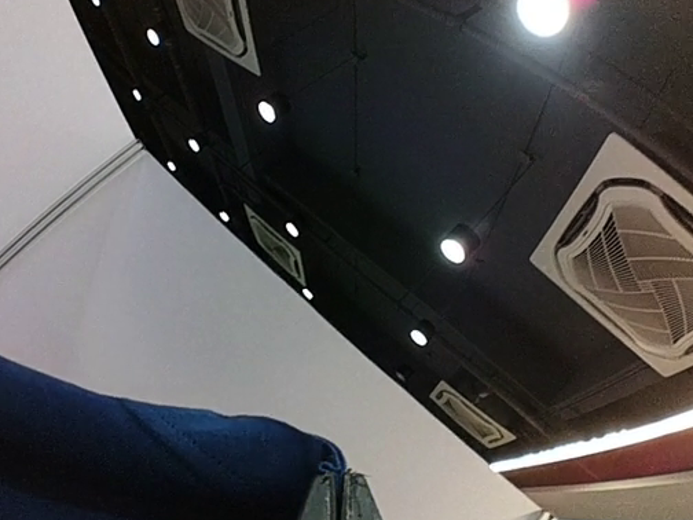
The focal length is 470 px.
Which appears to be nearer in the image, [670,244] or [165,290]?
[670,244]

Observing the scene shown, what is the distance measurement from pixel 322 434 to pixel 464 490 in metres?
0.26

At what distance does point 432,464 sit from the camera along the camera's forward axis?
0.73 meters

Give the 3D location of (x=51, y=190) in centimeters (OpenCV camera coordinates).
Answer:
(-68.9, -16.1, 94.1)

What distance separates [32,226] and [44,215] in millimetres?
41

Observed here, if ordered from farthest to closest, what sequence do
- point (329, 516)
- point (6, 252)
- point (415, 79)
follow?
point (6, 252) > point (415, 79) > point (329, 516)

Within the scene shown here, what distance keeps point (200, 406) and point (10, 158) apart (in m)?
0.65

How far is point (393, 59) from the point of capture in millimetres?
580

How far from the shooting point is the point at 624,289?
1.694ft

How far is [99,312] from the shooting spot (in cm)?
87.1

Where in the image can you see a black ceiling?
[440,130]

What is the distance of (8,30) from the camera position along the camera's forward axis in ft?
2.03

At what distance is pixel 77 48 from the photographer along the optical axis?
0.77 meters

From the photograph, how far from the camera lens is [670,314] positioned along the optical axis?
1.542ft

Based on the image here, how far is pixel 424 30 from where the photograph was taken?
504 mm

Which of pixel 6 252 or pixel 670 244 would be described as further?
pixel 6 252

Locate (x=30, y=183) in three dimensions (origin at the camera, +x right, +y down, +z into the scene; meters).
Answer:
(-0.707, -0.170, 0.879)

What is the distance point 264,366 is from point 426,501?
14.52 inches
